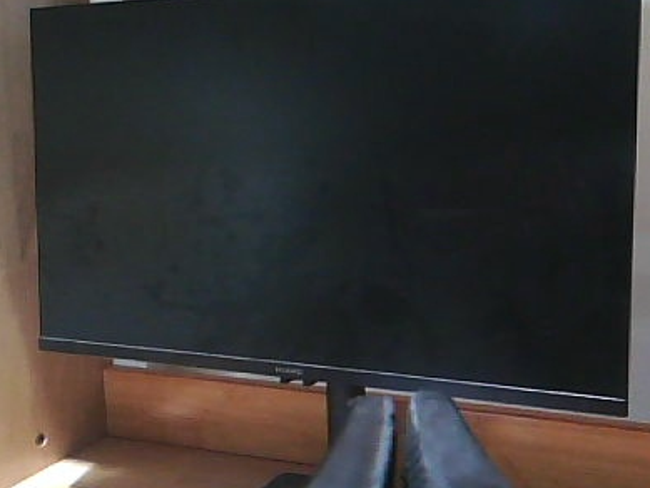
Depth to the spot at pixel column 174, row 391, please. Answer in cm. Reply in plain English.
The spot at pixel column 174, row 391 sits about 95 cm away.
the depth at the dark monitor @ column 340, row 176? Answer in cm. Reply in plain English.
Roughly 66 cm.
Is the spot at pixel column 550, row 380 out past 36 cm from the camera? (Y/N)
Y.
Given the spot at pixel column 154, row 453 and the spot at pixel column 62, row 224, return the one farther from the camera. Reply in plain English.
I think the spot at pixel column 154, row 453.
